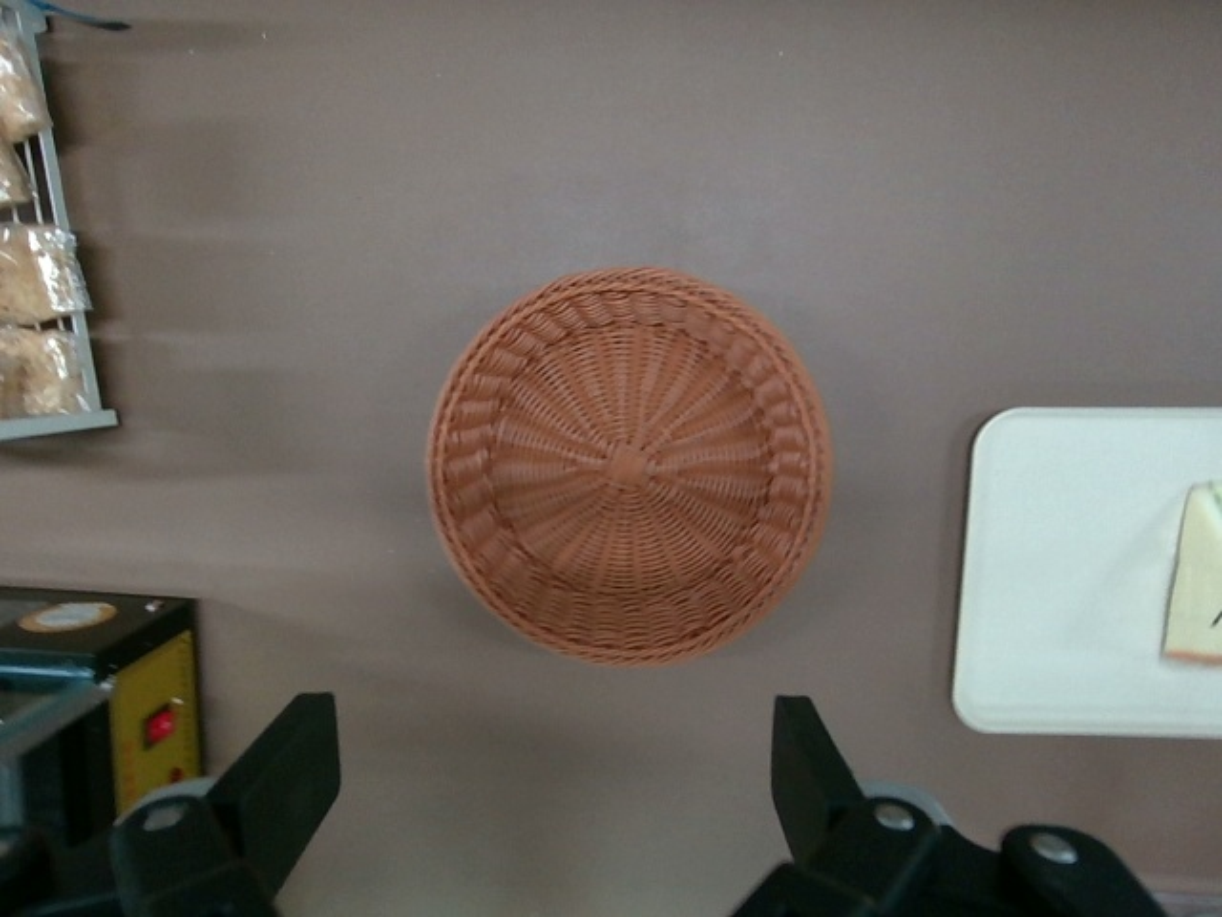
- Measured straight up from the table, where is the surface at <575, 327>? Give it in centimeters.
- Roughly 2 cm.
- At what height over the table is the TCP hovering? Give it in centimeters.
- Roughly 43 cm.
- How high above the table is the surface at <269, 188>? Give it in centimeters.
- Roughly 0 cm.
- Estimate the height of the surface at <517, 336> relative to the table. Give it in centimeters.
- Roughly 4 cm.
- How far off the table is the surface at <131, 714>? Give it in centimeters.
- Roughly 9 cm.
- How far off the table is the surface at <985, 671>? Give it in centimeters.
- Roughly 0 cm.
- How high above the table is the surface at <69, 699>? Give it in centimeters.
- Roughly 14 cm.
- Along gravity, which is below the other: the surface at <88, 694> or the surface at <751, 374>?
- The surface at <751, 374>.
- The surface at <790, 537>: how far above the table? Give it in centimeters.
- Roughly 5 cm.
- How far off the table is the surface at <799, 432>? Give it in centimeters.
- Roughly 5 cm.
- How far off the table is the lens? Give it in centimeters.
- Roughly 59 cm.
